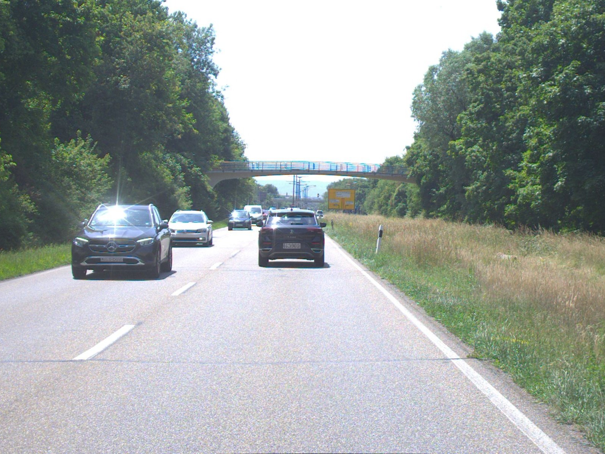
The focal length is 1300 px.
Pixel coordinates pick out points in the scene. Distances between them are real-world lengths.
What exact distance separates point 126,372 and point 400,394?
2768mm

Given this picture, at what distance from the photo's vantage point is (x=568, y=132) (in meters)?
51.6

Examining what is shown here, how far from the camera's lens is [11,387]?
36.5ft

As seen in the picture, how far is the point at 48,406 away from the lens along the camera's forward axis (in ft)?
32.8

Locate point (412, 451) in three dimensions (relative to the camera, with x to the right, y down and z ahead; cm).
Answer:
(69, 141, 815)

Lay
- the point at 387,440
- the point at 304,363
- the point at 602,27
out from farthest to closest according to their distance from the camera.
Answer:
the point at 602,27 → the point at 304,363 → the point at 387,440

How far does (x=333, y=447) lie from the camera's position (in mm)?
8325

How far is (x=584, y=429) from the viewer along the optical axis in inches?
353

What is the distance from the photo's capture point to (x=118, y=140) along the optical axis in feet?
251

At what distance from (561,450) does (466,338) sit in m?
7.31

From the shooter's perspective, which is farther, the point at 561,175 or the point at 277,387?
the point at 561,175

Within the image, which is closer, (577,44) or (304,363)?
(304,363)

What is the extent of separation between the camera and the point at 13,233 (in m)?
45.3

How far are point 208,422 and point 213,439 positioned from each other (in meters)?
0.69

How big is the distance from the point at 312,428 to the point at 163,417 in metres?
1.16

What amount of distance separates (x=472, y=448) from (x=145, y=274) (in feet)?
71.5

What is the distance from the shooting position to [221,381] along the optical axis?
37.7 feet

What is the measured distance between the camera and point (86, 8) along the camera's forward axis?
57.6 meters

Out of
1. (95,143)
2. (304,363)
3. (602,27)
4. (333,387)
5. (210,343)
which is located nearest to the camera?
(333,387)

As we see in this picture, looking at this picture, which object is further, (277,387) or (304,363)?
(304,363)

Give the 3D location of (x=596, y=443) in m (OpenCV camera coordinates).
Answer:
(1.92, 1.40, 8.44)

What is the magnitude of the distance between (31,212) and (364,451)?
1583 inches

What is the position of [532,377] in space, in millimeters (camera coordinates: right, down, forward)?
(2019, 1309, 11348)
